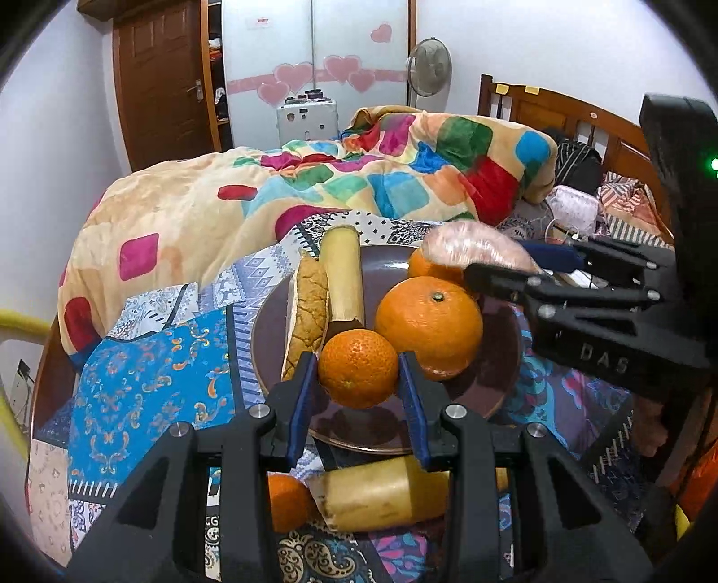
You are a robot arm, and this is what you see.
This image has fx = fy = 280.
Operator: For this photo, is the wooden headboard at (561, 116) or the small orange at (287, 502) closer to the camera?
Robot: the small orange
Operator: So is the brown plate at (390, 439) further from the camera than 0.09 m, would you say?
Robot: yes
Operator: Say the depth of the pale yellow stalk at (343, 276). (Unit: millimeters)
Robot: approximately 198 mm
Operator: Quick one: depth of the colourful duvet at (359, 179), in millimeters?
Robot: approximately 510 mm
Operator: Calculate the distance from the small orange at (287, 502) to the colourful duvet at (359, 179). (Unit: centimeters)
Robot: approximately 51.9 cm
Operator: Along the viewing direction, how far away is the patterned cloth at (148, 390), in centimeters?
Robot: approximately 16.1 cm
